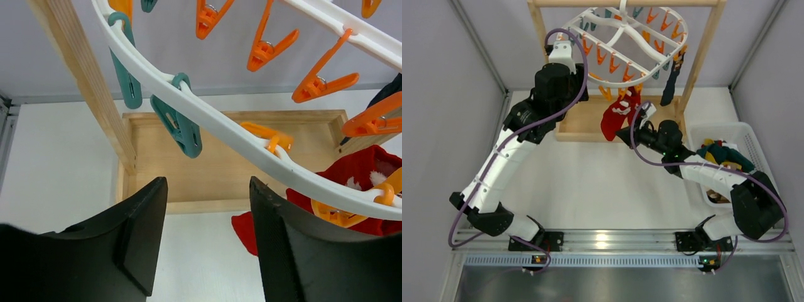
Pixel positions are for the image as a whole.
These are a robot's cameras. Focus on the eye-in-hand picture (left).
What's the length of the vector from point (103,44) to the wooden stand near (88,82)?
31.1 centimetres
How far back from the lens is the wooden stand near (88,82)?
27.9 centimetres
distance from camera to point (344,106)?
70.9 centimetres
